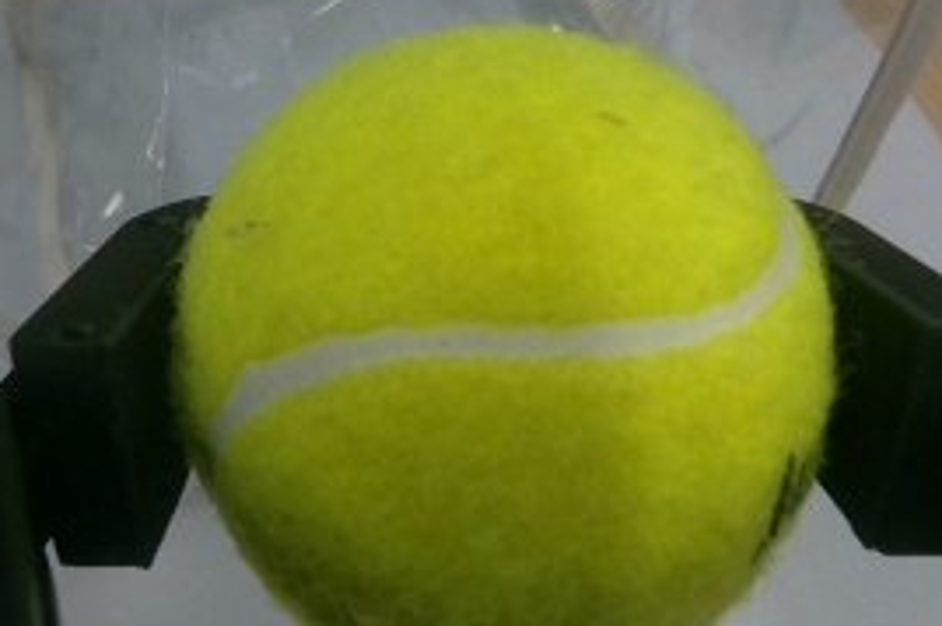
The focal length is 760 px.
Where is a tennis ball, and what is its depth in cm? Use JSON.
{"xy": [506, 354], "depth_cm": 6.0}
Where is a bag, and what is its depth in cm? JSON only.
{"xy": [54, 22], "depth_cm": 33.8}
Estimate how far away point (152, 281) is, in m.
0.081
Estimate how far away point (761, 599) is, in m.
0.245
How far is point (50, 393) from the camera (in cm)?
7.0
